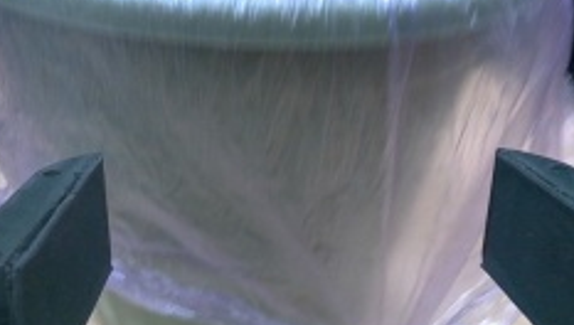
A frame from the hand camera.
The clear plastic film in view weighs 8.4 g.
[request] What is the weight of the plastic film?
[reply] 8.4 g
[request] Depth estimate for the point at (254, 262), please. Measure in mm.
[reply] 163 mm
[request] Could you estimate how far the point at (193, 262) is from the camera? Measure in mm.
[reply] 167 mm
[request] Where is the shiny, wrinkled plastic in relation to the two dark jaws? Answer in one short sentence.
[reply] The plastic is between the two jaws and stretches behind them.
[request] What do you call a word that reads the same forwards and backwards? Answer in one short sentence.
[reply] It is called a palindrome.
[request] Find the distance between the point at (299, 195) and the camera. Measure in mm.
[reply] 149 mm
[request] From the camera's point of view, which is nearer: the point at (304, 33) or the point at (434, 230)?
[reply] the point at (304, 33)
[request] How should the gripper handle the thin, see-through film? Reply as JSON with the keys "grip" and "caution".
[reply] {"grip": "pinch a loose fold gently between both fingers", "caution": "move slowly so the film doesn't tear or snag"}
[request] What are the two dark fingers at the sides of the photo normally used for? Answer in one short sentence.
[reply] They close together to grasp and hold objects.
